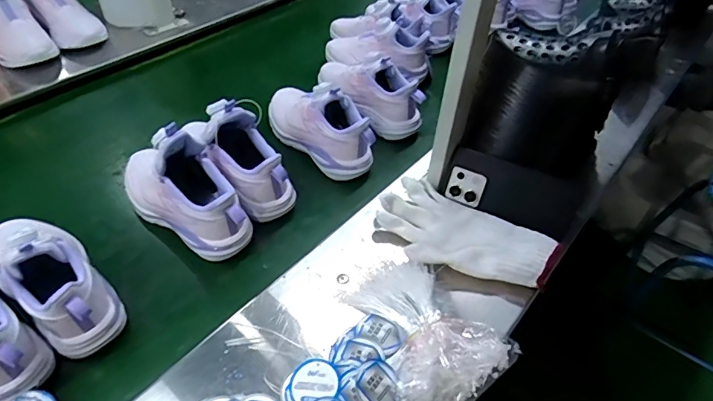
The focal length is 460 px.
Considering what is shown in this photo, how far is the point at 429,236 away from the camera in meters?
0.577

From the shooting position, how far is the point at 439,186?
0.624 metres

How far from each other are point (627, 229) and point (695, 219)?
6.99 inches

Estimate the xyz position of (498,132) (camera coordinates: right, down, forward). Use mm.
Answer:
(181, -86, 587)

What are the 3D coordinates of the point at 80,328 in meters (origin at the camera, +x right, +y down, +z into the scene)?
(-0.275, 0.128, 0.460)

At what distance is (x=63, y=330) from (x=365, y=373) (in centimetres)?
30.1

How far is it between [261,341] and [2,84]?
0.764 metres

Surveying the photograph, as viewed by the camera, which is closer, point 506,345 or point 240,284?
point 506,345

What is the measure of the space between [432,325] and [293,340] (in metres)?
0.144

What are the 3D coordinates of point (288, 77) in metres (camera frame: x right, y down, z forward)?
(-0.130, -0.235, 0.883)

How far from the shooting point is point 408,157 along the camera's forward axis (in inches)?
29.33

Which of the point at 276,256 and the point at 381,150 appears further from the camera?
the point at 381,150

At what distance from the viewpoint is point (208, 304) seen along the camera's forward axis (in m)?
0.535

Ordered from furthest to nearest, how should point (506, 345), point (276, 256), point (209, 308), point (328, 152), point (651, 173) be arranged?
point (651, 173) > point (328, 152) > point (276, 256) > point (209, 308) > point (506, 345)

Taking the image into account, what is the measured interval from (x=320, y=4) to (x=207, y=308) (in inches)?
32.06

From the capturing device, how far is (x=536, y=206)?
589 millimetres

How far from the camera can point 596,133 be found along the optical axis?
2.475 ft

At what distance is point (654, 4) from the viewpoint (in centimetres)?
90.8

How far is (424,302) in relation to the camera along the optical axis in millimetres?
486

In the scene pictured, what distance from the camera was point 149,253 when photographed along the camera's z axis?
0.568m

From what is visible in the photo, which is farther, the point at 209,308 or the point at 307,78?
the point at 307,78

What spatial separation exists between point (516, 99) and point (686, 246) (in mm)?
1142

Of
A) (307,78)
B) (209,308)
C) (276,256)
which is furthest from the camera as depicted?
(307,78)
